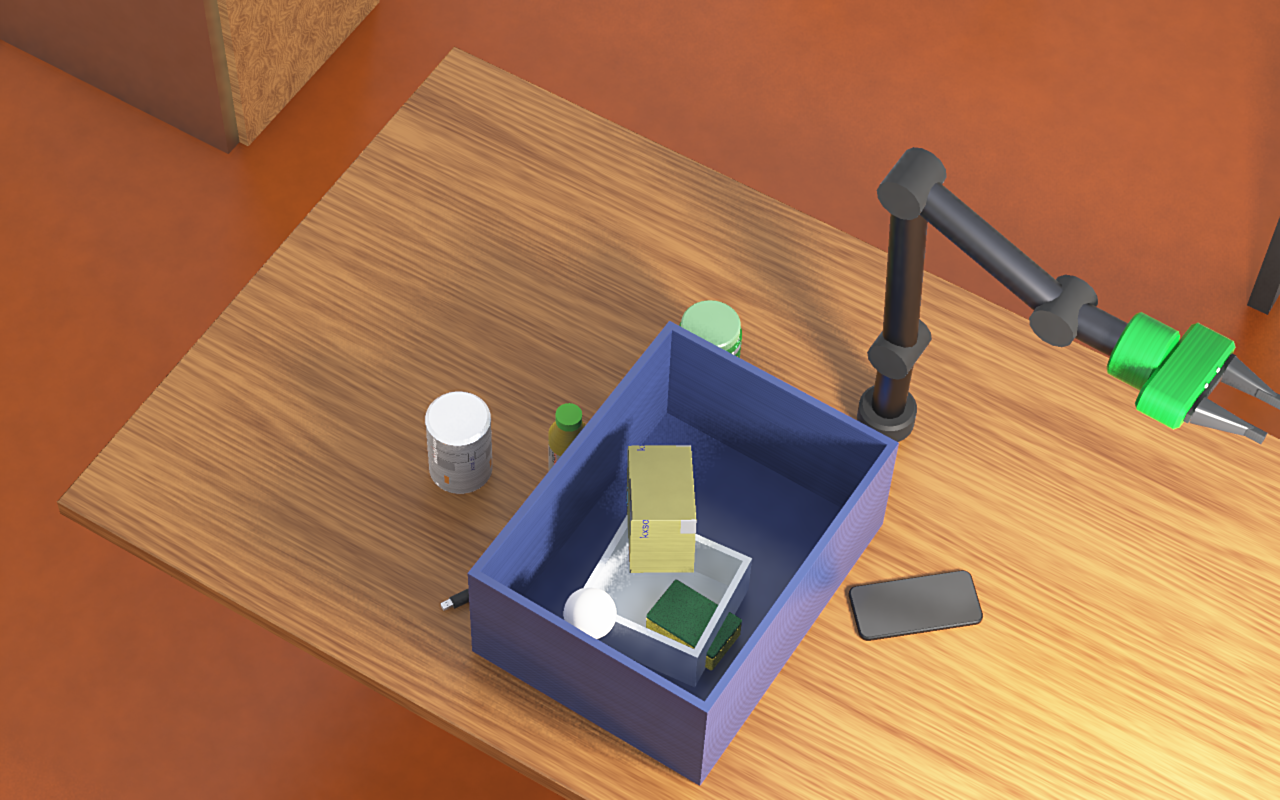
Input: How far off is the plug located at (456, 600) from whoever took this picture? I need it in feet. Tell me briefly.
Output: About 9.4 feet.
Input: Guess how far the ball located at (590, 611) is from the lens. I need it in feet. Tell me briefly.
Output: 9.0 feet or so.
Input: What distance is the phone located at (915, 605) from the camera at? I need it in feet. Tell me briefly.
Output: Somewhere near 9.5 feet.
